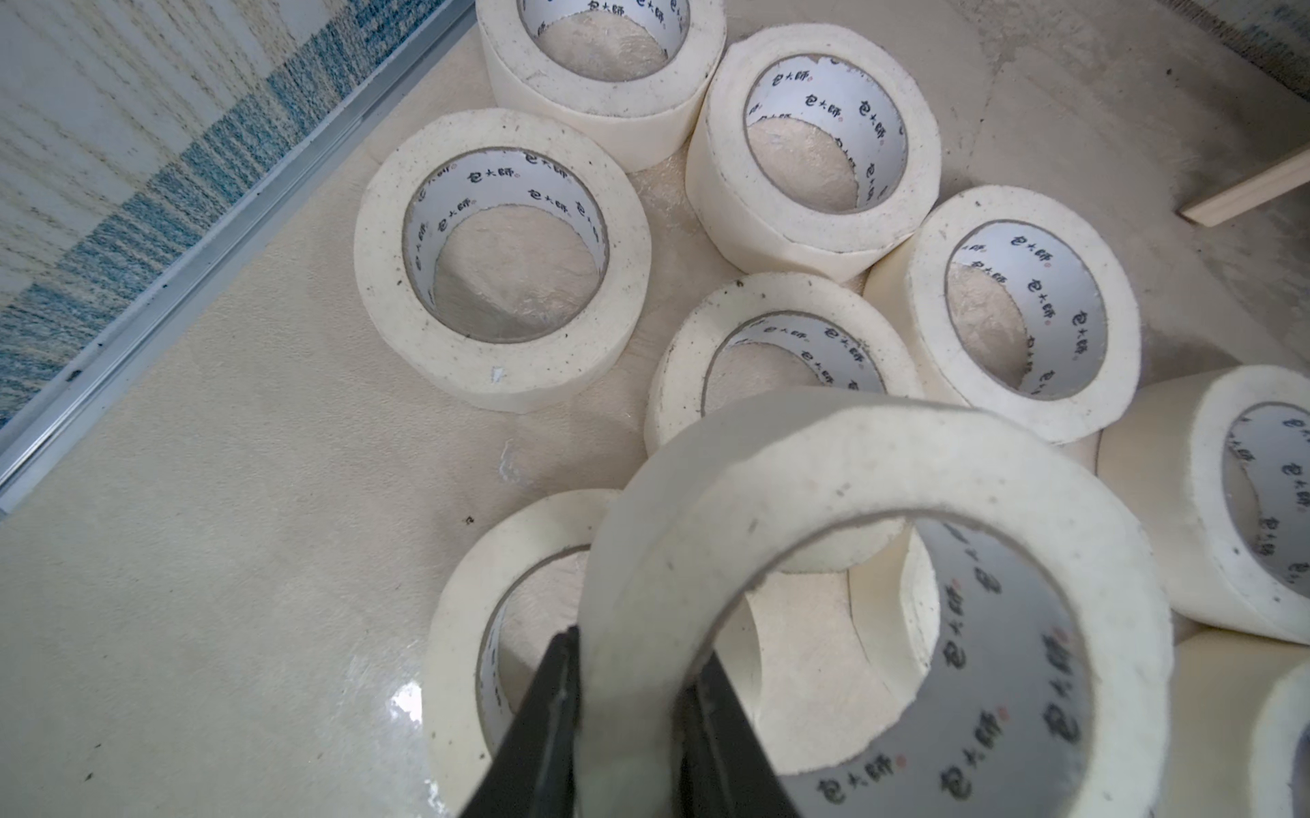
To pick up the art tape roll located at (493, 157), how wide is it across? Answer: roughly 11.8 centimetres
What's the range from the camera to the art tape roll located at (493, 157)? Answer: roughly 19.4 centimetres
